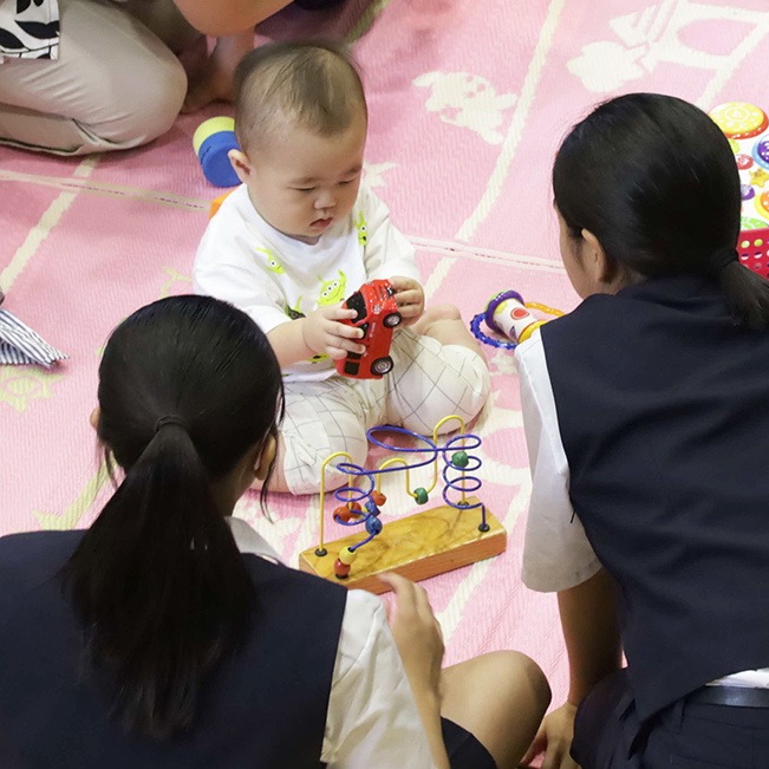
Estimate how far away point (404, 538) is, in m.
5.11
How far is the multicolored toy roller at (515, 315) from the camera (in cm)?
534.8
